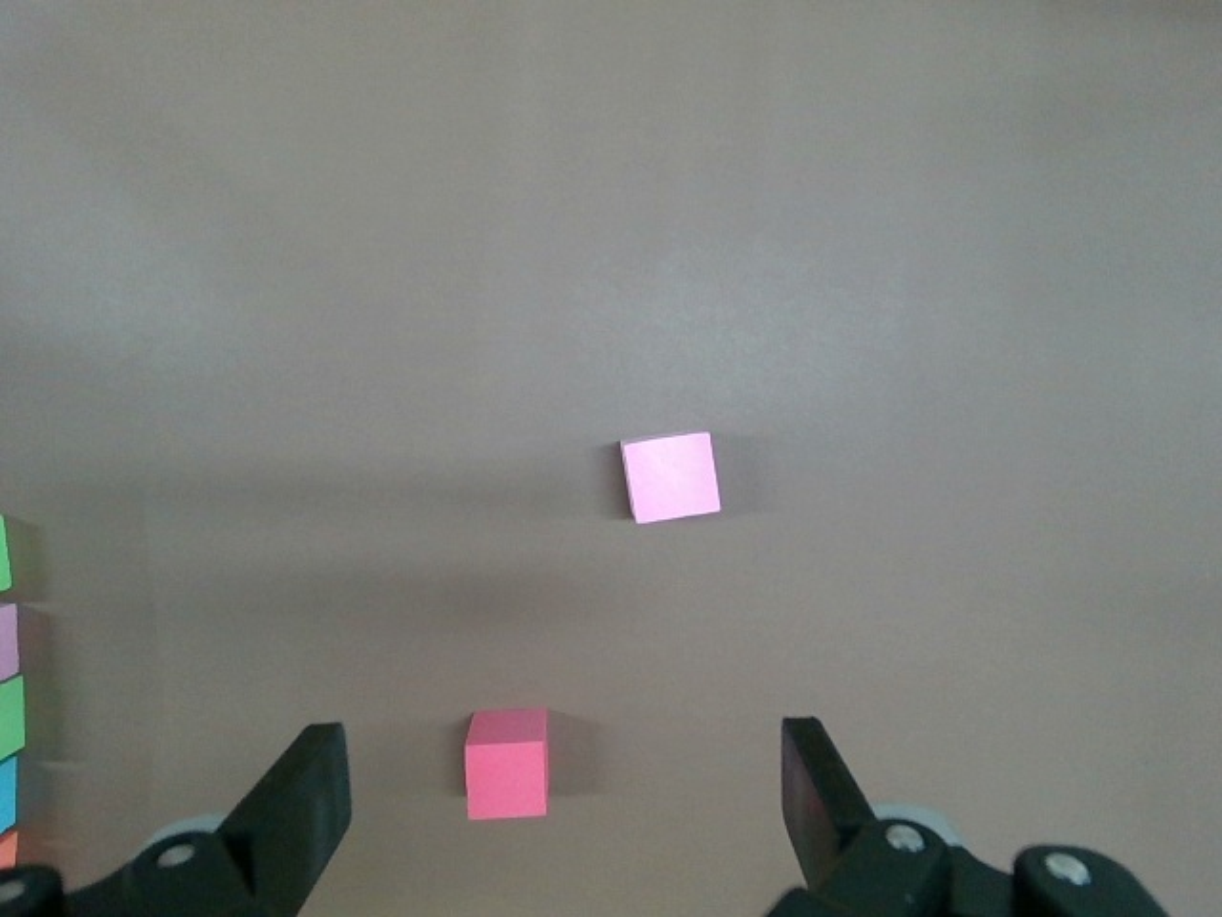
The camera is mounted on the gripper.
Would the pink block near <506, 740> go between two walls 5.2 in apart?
Yep.

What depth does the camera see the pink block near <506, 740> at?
That's 22.1 in.

